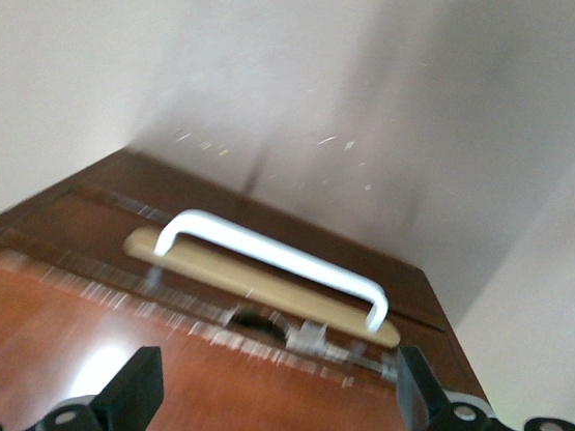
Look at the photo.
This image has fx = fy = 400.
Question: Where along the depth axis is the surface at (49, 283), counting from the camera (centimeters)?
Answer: Roughly 22.3 centimeters.

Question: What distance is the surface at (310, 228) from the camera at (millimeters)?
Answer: Estimated at 422 millimeters.

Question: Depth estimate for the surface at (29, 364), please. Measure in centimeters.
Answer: Looks like 24.6 centimeters.

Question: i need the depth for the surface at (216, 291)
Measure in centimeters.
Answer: It's roughly 26.1 centimeters from the lens.

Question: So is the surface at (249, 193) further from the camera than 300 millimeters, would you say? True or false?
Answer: true

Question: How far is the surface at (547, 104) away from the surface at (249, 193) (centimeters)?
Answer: Straight line: 30.5 centimeters.

